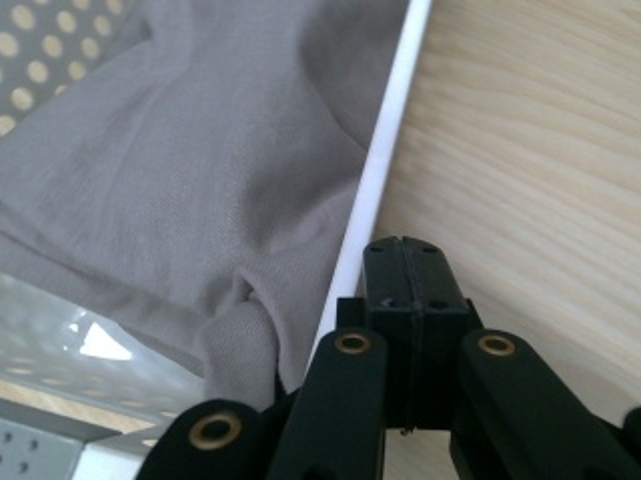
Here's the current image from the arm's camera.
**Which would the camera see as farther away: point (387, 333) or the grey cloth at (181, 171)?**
the grey cloth at (181, 171)

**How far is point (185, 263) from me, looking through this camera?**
17.8 cm

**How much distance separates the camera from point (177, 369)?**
17.7 cm

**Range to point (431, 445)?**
15.0 cm

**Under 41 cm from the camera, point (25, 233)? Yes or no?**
yes

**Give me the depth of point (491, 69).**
19.6 cm

